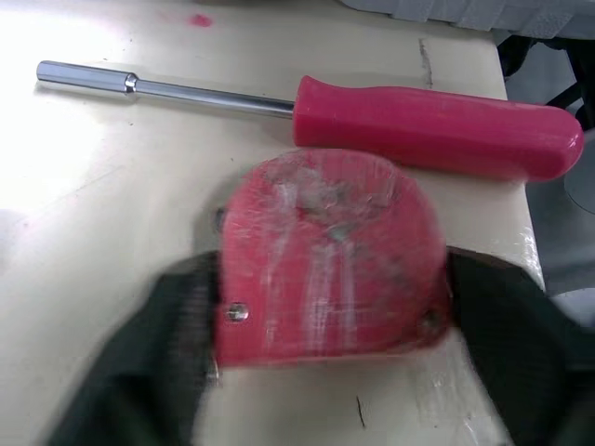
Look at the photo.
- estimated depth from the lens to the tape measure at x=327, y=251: 8.8 centimetres
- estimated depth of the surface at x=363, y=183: 9.7 centimetres
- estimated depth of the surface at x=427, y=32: 14.1 centimetres
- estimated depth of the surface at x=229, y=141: 11.6 centimetres
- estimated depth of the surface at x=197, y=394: 7.7 centimetres
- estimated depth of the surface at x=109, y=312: 9.3 centimetres
